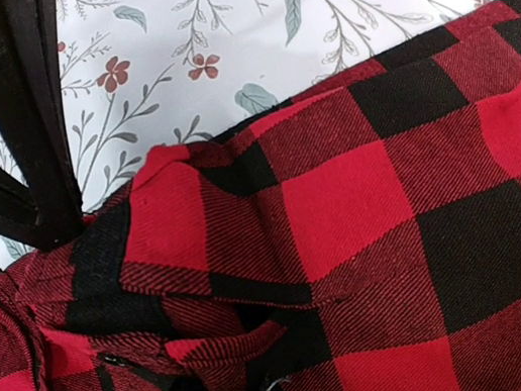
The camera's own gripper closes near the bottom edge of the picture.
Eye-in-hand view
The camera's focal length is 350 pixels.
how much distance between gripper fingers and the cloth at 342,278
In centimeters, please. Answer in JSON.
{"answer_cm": 4.8}
